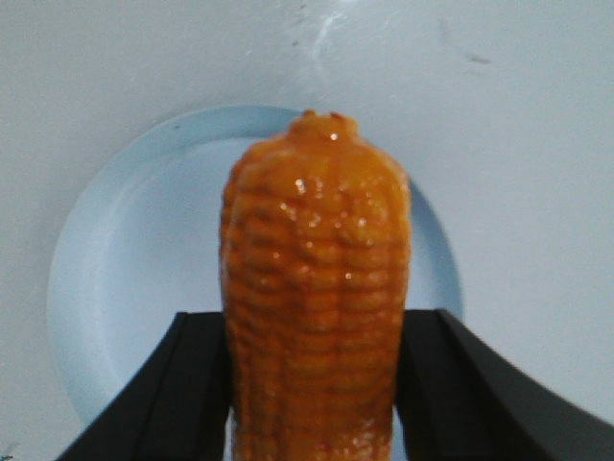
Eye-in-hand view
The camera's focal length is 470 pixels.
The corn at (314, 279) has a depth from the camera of 8.8 cm.
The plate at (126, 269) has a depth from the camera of 22.9 cm.
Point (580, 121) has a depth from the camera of 23.5 cm.
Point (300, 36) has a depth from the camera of 23.5 cm.
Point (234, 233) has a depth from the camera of 9.4 cm.
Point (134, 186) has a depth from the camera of 23.0 cm.
